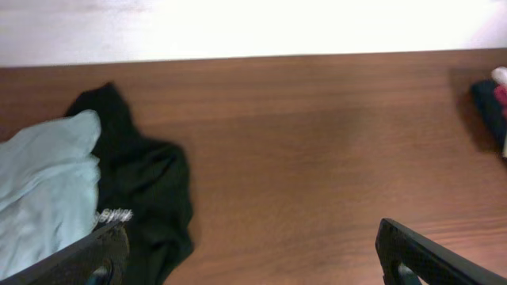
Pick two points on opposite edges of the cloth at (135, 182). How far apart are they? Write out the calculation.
Actual size ~ 13.3 cm
Opposite edges: (99, 194), (187, 167)
Apparent size = sqrt((187 - 99)**2 + (194 - 167)**2) = 92 px
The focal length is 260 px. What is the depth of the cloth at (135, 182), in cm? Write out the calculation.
Depth = focal length * actual size / apparent size = 260 * 13.3 / 92 = 37.6 cm
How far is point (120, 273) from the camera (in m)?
0.090
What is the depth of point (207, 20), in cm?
46.3
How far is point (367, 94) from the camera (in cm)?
54.5
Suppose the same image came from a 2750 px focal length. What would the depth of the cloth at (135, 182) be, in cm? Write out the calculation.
Depth = focal length * actual size / apparent size = 2750 * 13.3 / 92 = 397.6 cm
